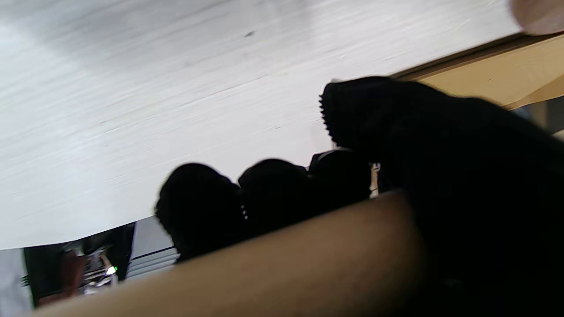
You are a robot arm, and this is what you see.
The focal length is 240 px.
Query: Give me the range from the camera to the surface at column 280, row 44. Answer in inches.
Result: 5.3
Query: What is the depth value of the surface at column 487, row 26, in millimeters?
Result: 156
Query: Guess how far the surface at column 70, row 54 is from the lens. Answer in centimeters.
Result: 11.1
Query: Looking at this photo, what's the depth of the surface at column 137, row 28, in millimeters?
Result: 107
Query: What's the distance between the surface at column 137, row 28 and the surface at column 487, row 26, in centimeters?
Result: 21.0
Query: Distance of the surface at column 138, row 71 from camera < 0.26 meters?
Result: Yes
